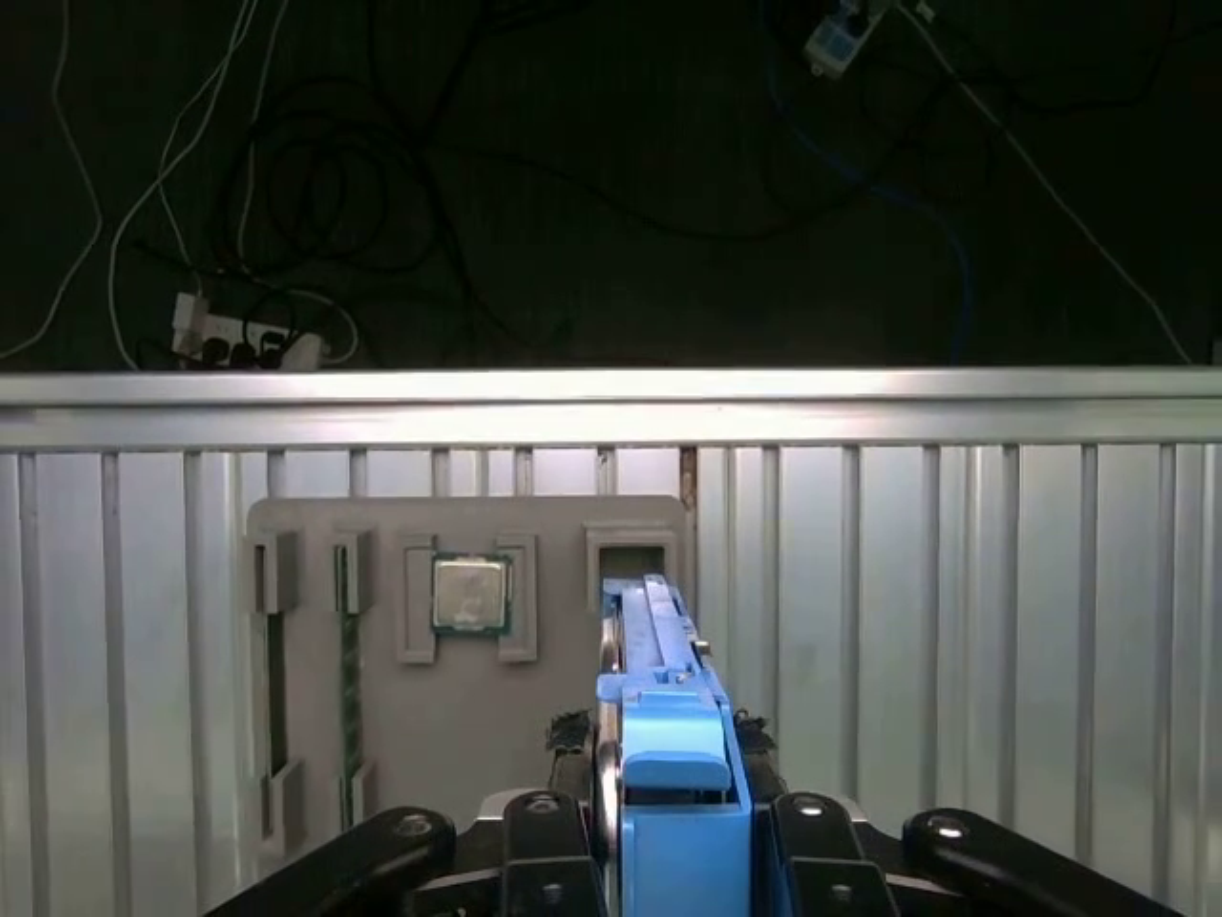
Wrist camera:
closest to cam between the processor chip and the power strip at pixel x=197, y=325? The processor chip.
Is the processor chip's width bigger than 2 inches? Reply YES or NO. NO.
